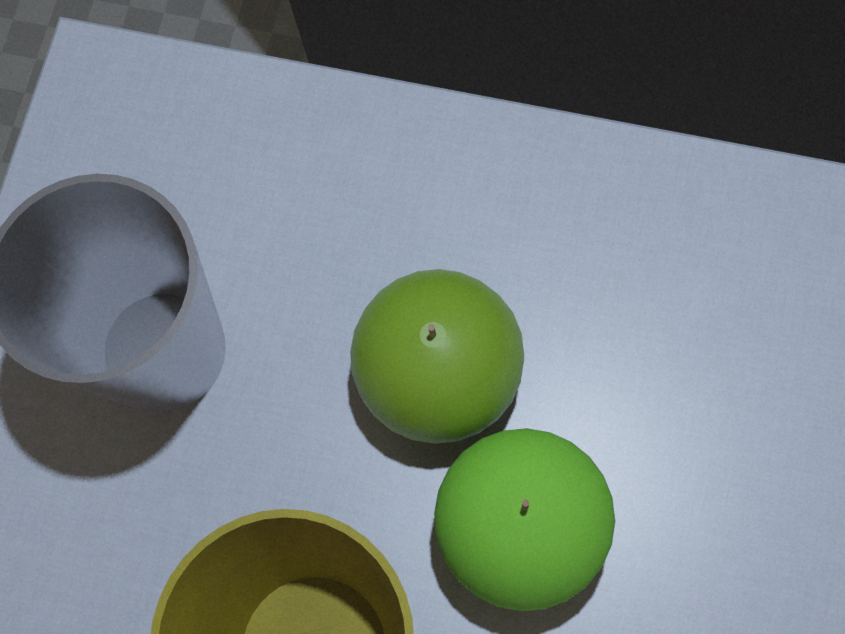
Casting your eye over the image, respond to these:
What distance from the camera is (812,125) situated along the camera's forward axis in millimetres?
1029

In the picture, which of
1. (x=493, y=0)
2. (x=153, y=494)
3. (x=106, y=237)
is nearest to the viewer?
(x=106, y=237)

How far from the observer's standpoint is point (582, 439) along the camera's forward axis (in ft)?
1.777

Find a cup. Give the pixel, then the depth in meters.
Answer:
(109, 294), 0.550 meters

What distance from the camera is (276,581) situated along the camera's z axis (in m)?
0.521

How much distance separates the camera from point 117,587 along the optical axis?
53.7 cm

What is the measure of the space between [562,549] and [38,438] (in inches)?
9.18

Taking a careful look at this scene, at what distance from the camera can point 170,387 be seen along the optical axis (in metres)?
0.509

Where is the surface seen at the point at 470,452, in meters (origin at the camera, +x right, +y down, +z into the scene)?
(0.018, 0.051, 0.495)

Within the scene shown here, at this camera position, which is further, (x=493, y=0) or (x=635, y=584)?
(x=493, y=0)

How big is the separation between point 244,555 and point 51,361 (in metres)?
0.103

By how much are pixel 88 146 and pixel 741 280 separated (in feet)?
0.976

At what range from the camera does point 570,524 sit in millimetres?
472

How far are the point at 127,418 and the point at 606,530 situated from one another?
8.28 inches

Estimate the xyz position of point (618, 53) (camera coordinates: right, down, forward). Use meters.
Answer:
(0.149, -0.201, 0.991)

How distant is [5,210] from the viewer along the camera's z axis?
58.7 centimetres

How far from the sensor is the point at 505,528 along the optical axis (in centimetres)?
47.1

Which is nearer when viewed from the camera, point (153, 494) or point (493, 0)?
point (153, 494)
